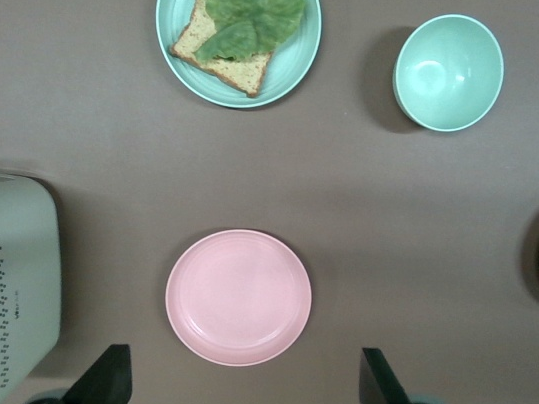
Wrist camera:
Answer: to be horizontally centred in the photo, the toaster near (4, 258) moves right.
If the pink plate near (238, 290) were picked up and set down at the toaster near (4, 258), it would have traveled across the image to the left.
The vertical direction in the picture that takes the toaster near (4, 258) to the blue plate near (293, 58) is up.
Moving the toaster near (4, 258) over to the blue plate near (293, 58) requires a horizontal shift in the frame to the right.
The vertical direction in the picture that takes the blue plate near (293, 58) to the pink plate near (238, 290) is down.
